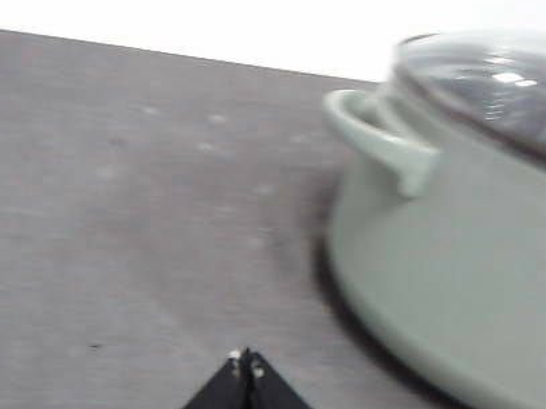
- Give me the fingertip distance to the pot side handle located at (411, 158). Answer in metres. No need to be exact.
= 0.17
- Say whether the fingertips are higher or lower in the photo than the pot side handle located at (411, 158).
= lower
